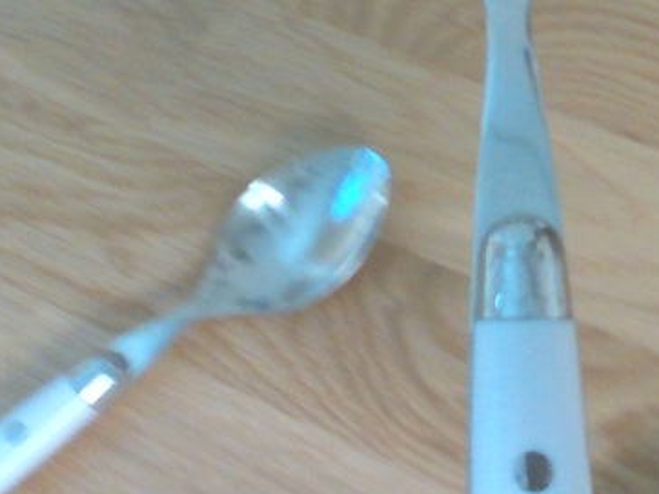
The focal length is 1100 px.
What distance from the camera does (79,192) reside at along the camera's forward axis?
0.950 feet

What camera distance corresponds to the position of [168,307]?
281 mm

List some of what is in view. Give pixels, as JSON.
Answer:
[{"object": "fork", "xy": [521, 208]}]

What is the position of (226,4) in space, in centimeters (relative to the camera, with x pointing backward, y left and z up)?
(-29.7, 2.8, 6.6)

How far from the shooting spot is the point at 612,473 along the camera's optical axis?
26.2 centimetres

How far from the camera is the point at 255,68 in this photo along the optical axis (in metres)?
0.293

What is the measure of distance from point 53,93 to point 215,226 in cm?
6.0

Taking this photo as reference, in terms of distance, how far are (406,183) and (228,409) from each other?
0.072m

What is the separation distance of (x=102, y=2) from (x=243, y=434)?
0.124m

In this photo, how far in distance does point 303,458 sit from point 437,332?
4.5cm

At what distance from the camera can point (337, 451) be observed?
269 millimetres

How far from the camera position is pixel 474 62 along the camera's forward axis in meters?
0.287

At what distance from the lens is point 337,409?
27.1 centimetres

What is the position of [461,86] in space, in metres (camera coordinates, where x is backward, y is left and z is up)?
(-0.286, -0.034, 0.042)

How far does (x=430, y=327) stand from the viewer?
0.273 meters
